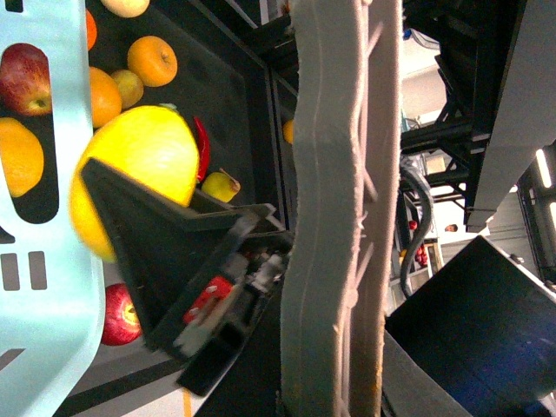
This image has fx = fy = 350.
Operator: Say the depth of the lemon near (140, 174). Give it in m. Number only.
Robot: 0.146
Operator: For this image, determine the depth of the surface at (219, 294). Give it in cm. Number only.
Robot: 13.7
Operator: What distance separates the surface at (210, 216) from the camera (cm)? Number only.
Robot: 13.2
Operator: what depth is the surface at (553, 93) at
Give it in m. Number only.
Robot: 0.425
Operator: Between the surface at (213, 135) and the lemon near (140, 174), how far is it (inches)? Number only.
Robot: 26.4
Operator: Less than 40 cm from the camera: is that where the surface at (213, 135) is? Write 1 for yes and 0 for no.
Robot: 0
